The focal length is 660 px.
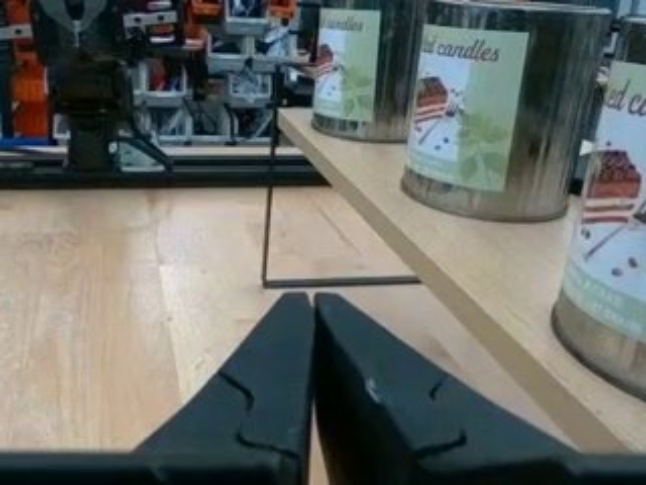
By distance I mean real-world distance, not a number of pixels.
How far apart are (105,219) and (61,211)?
54 mm

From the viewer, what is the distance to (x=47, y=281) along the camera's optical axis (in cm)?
51.0

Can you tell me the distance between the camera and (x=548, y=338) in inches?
7.97

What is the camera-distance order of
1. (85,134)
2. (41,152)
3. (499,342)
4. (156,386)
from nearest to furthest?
(499,342) → (156,386) → (85,134) → (41,152)

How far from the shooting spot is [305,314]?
98 millimetres

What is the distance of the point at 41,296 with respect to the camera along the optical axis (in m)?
0.488

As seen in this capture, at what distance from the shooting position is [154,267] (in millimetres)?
554

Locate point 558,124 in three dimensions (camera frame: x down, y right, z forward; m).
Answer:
(-0.049, 0.095, 0.282)

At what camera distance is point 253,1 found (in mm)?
2441

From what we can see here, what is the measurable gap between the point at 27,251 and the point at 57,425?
0.250 meters

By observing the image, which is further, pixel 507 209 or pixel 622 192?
pixel 507 209

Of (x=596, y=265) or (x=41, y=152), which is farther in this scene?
(x=41, y=152)

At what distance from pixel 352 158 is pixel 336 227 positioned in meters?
0.310

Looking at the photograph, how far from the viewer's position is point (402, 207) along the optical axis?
0.301 meters

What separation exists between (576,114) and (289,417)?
0.835ft

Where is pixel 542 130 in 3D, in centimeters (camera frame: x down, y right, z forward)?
(-4.6, 8.9, 28.0)

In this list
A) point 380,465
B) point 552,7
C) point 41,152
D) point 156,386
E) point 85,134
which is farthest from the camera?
point 41,152

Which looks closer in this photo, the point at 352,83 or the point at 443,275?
the point at 443,275

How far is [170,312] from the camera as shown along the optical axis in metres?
0.487

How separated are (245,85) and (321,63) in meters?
2.093

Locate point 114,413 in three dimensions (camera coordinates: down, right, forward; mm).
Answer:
(98, -121, 373)

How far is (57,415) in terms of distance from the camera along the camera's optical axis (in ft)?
1.197

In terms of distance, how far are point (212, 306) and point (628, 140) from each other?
375 millimetres
